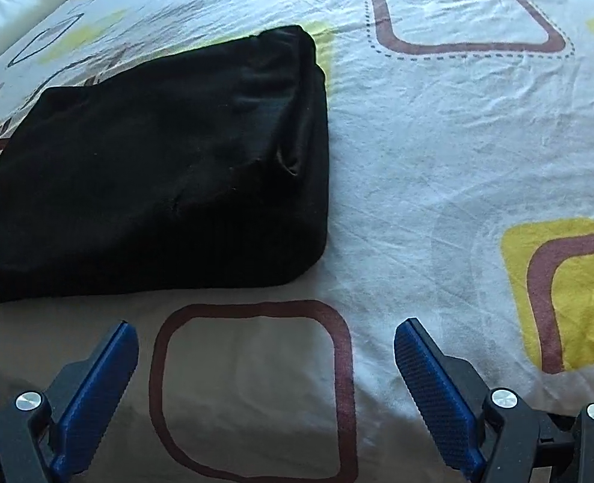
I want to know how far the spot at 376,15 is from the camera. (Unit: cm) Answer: About 35.0 cm.
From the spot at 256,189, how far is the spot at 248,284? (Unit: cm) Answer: About 4.8 cm.
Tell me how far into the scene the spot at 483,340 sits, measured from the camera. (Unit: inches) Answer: About 5.6 in.
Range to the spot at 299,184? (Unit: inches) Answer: About 7.0 in.
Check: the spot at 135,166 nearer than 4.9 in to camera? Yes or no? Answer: No.
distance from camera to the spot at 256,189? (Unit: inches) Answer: About 6.5 in.
